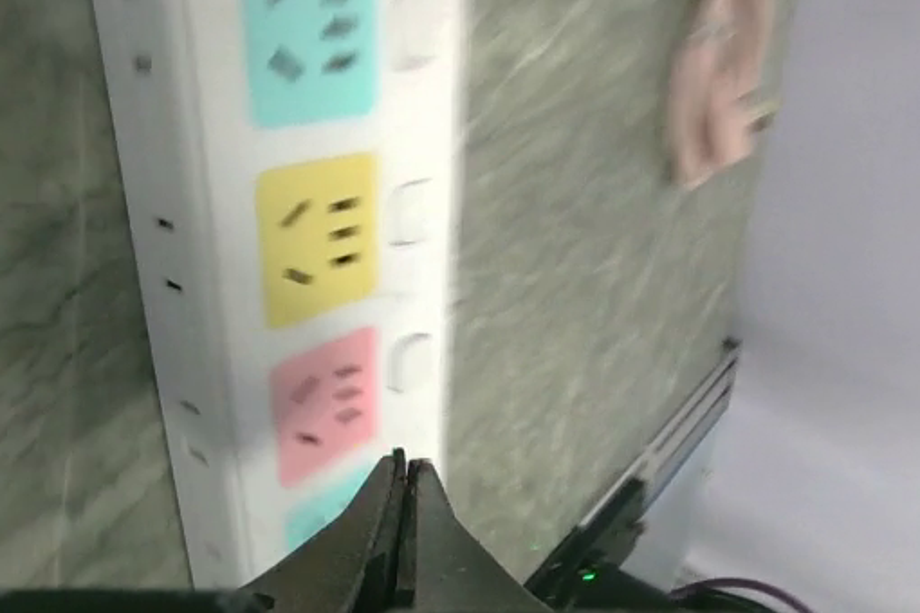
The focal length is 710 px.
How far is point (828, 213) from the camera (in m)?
0.51
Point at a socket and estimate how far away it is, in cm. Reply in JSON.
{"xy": [309, 6], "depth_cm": 13.2}
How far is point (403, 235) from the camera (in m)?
0.17
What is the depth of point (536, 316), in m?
0.31
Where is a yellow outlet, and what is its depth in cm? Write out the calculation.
Position in the image: (314, 206)
Edge pixels: (314, 162), (327, 311)
Apparent span = sqrt((327 - 314)^2 + (311 - 162)^2) = 150 px
Actual span ≈ 3.3 cm
Distance from the camera = focal length * actual span / apparent span = 710 * 3.3 / 150 = 15.6 cm
